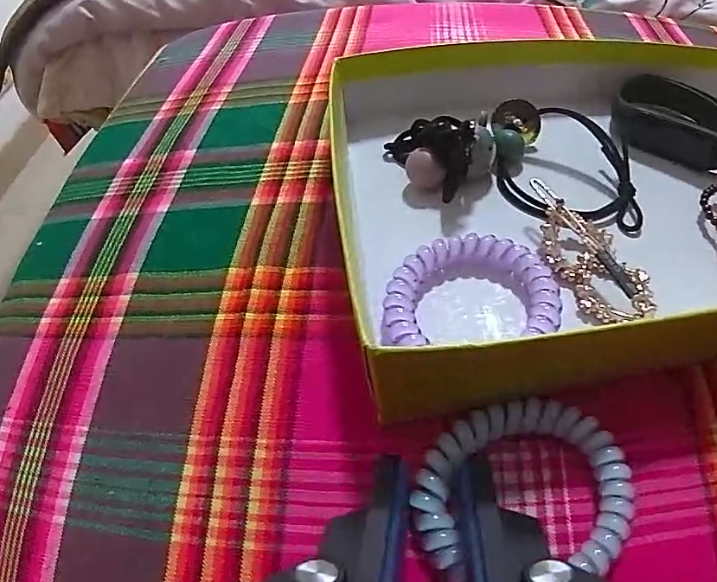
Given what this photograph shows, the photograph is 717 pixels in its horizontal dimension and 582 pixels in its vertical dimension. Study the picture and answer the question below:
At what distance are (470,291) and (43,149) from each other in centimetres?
157.7

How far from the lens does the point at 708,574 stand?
0.317 feet

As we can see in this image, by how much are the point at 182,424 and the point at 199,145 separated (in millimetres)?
142

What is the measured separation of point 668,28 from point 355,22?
219 millimetres

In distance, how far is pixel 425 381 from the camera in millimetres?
120

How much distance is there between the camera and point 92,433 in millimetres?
145

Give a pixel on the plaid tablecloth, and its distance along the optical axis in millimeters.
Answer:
[115,333], 170 millimeters

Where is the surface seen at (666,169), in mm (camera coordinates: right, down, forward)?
(125, -53, 190)

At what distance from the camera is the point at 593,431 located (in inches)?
4.92

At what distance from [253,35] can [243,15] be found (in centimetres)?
30.5

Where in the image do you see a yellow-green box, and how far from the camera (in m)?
[668,346], 0.119 m

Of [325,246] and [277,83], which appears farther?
[277,83]

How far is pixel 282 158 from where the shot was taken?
221 mm

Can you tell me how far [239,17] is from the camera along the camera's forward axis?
0.571 metres

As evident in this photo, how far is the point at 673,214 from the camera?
6.80 inches

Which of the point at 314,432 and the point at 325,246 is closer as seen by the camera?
the point at 314,432

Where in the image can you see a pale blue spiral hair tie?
(604,450)

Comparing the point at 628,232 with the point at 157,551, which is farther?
the point at 628,232

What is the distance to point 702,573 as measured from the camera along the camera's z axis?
0.319 feet

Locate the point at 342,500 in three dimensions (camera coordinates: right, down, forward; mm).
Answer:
(-5, 52, 125)
